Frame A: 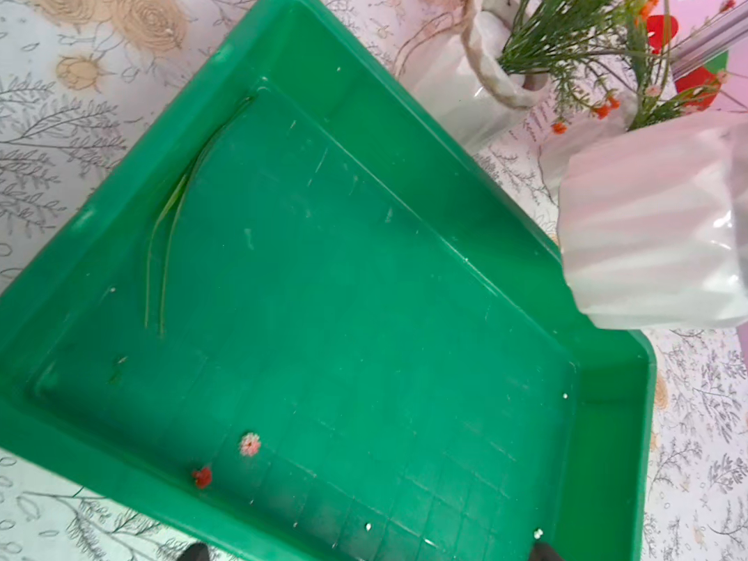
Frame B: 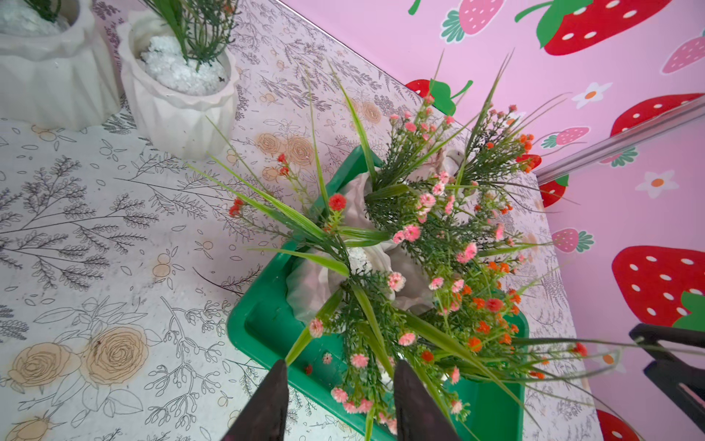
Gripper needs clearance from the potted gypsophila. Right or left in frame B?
right
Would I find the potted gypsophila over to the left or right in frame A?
right
